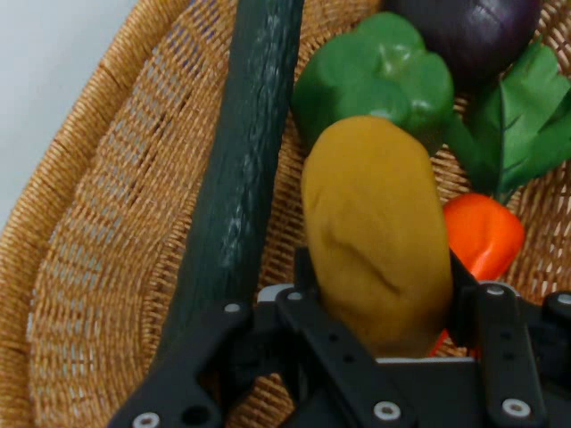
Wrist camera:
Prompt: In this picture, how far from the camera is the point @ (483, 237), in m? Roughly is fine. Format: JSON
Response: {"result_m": 0.25}

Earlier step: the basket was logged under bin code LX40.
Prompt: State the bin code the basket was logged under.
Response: The basket was logged under bin code LX40.

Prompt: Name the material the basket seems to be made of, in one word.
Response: Wicker

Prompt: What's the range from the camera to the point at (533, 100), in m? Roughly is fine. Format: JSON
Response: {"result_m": 0.27}

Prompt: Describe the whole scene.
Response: A black gripper holds a yellowish-brown, potato-like object above a woven basket. In the basket are a long dark green cucumber, a green bell pepper, a dark purple rounded item, a green leafy piece and a shiny orange item. A pale surface shows beyond the basket's rim.

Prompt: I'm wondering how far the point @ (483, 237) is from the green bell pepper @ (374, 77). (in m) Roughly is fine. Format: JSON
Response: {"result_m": 0.09}

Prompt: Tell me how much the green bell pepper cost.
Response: I can't tell the green bell pepper's price from the photo.

